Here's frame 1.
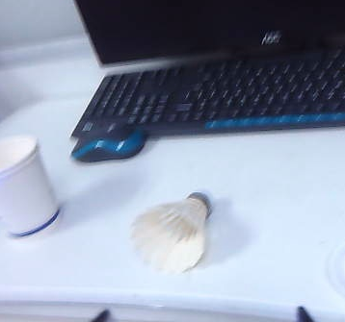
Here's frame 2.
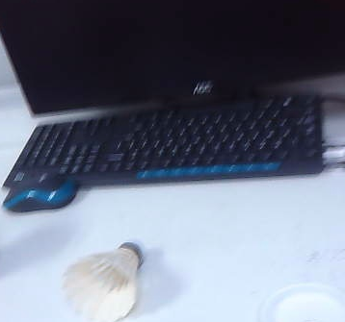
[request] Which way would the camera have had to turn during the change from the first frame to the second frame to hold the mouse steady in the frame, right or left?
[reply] left
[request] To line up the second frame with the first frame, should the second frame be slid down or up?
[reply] up
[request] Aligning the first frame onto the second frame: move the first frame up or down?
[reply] down
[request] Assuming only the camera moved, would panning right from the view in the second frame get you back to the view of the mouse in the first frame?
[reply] no
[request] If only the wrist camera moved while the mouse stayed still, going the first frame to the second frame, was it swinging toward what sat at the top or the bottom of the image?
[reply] the top
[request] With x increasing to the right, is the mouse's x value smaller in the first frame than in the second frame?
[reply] no
